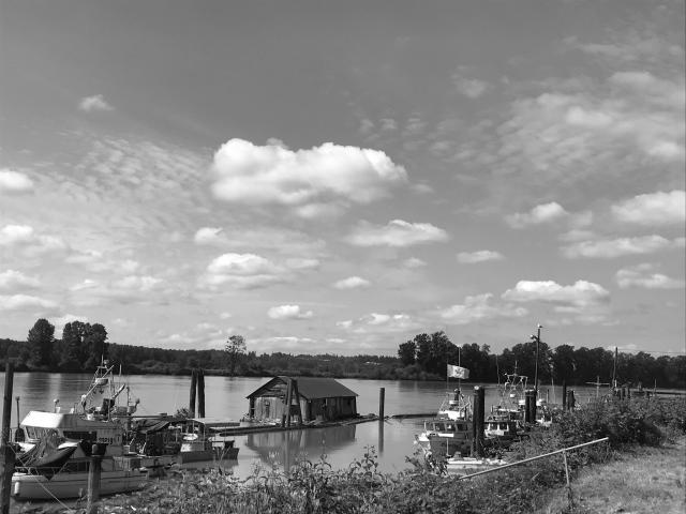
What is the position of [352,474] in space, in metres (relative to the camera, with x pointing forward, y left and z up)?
(12.34, -0.17, -3.98)

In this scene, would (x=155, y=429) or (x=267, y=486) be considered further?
(x=155, y=429)

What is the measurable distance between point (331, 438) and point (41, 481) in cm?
2857

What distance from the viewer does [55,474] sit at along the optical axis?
29.8 meters

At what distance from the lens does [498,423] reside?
1813 inches

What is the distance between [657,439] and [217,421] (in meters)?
28.5

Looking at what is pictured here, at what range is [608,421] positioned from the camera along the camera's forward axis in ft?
67.9

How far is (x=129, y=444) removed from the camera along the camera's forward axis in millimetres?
36688

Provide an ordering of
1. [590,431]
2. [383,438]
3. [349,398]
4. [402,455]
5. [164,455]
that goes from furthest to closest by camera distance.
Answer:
[349,398] → [383,438] → [402,455] → [164,455] → [590,431]

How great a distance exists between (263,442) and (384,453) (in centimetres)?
980

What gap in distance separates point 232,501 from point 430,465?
13.3 ft

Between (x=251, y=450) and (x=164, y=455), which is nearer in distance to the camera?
(x=164, y=455)

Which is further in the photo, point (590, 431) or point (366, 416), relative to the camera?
point (366, 416)

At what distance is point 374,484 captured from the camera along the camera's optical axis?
485 inches

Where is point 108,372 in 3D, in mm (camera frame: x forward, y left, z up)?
(40188, 13902, -6840)

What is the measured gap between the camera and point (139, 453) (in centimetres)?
3659

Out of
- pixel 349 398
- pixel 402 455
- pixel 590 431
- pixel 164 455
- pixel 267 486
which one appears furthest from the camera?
pixel 349 398

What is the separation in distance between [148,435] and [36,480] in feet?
29.2

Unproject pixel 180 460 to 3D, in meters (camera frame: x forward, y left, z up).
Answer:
(37.53, 9.00, -11.32)

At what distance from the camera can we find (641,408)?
1006 inches

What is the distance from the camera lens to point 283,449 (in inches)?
1912

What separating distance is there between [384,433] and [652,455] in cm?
4138

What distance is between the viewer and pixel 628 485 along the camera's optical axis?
14.7 m
